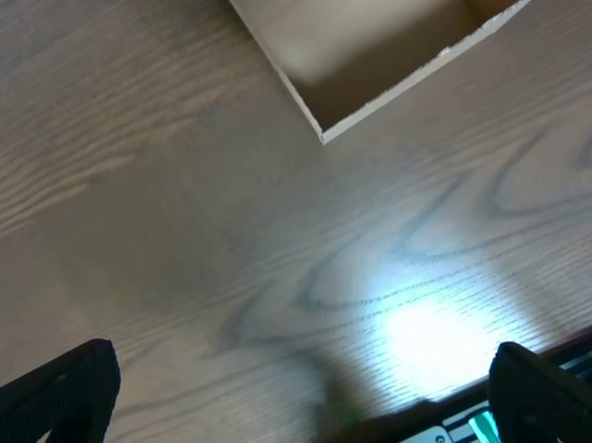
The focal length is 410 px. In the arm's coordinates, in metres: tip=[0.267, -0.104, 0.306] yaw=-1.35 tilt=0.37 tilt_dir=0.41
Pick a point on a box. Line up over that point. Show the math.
Box: at (353, 46)
Where the gripper would land: (321, 225)
Error right in the picture ≈ 0.029 m
Error up in the picture ≈ 0.173 m
Picture right, in the arm's axes = (cos(yaw), sin(yaw)) = (cos(-1.35), sin(-1.35)) = (0.219, -0.976)
Picture up, in the arm's axes = (-sin(yaw), cos(yaw)) = (0.976, 0.219)
Move = error right × picture right + error up × picture up = 0.029 × (0.219, -0.976) + 0.173 × (0.976, 0.219) = (0.175, 0.010) m
Target = tip + move = (0.267, -0.104) + (0.175, 0.010) = (0.442, -0.094) m
Length of the move = √(0.175² + 0.010²) = 0.175 m
Lined up before the move (within 0.02 m)? 0.175 ≥ 0.02, so no
